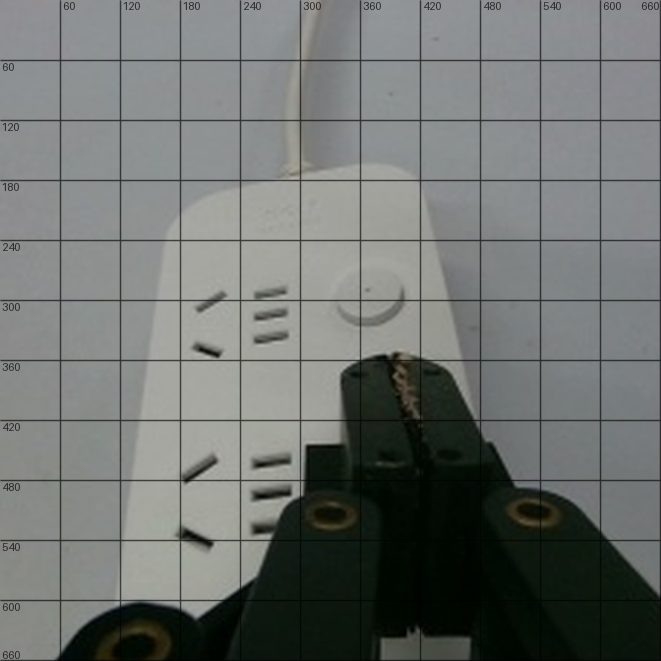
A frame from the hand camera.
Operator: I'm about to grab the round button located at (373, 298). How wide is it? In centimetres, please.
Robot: Approximately 1.4 cm.
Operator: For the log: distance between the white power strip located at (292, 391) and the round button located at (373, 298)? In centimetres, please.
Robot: About 2.6 cm, straight-line.
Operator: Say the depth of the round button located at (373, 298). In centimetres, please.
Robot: Looks like 13.4 cm.
